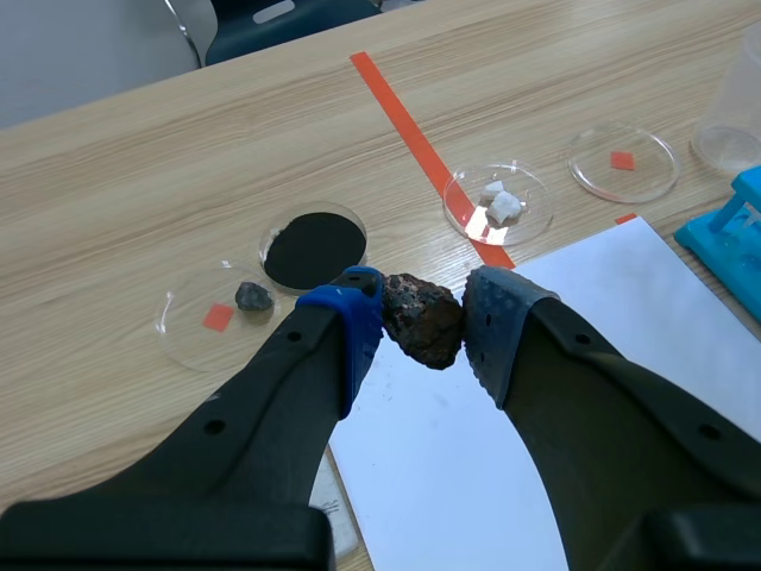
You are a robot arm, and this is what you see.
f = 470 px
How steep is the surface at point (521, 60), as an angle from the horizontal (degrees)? 0
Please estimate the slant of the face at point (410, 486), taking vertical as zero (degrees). 90
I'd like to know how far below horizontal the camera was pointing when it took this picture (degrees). 58
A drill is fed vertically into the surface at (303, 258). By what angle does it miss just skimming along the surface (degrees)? 89
